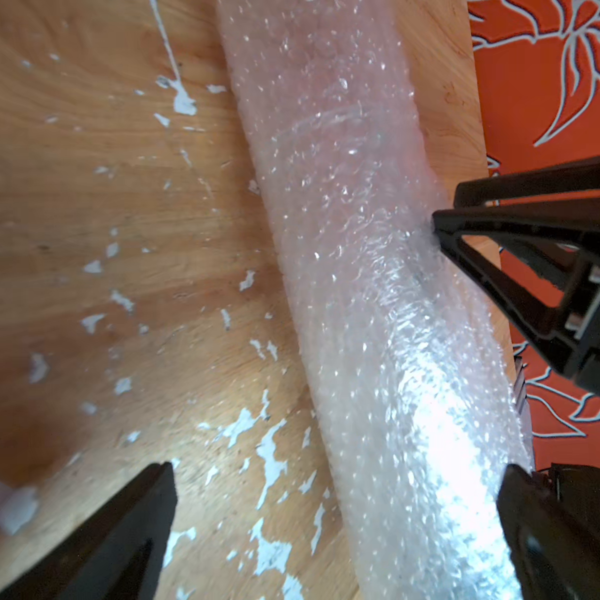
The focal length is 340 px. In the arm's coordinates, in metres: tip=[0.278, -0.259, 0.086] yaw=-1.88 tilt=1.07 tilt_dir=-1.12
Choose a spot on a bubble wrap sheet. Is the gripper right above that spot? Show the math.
Bubble wrap sheet: at (400, 351)
Where the gripper would land: (203, 443)
Gap right in the image: about 0.058 m
Gap up in the image: about 0.035 m
Image right, in the arm's axes = (cos(yaw), sin(yaw)) = (cos(-1.88), sin(-1.88)) = (-0.304, -0.953)
Image up, in the arm's axes = (-sin(yaw), cos(yaw)) = (0.953, -0.304)
Move = gap right * image right + gap up * image up = 0.058 * (-0.304, -0.953) + 0.035 * (0.953, -0.304) = (0.016, -0.066) m
Target = tip + move = (0.278, -0.259) + (0.016, -0.066) = (0.294, -0.325) m
Length of the move = sqrt(0.016^2 + (-0.066)^2) = 0.068 m
Lined up (within 0.02 m)? 0.068 >= 0.02, so no
